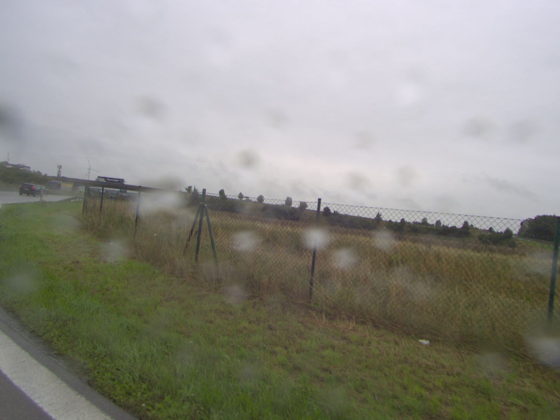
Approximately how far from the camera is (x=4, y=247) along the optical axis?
8068 mm

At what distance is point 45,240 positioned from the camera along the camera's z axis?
10015mm

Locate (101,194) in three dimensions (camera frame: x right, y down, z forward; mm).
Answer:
(-6236, -507, 12610)

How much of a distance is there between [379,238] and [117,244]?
28.1m

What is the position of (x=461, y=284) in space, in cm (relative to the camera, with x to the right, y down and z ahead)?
(1433, 563, 2624)

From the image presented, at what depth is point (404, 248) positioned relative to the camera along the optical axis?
1175 inches

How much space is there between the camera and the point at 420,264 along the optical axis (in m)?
28.0

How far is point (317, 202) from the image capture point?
17.9ft

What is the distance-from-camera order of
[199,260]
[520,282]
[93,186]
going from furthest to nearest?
[520,282], [93,186], [199,260]

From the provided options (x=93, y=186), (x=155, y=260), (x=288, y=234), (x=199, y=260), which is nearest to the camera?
(x=199, y=260)

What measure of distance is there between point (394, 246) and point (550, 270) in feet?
43.1

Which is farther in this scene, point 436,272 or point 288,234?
point 288,234

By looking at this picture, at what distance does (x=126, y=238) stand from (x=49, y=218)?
414 inches

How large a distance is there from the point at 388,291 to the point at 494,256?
29.5 meters

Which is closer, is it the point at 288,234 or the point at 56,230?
the point at 56,230

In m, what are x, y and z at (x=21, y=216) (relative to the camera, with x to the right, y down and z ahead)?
(-12.63, 0.30, 17.89)

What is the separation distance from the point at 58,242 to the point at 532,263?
3404 cm

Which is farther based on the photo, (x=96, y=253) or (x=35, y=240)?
(x=35, y=240)

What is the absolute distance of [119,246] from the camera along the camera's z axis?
9.47 meters

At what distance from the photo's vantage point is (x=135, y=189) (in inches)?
378

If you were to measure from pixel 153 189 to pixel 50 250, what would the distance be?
2.71 m

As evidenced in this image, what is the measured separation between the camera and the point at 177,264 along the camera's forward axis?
7035 millimetres

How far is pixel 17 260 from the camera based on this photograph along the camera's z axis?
6.96 metres
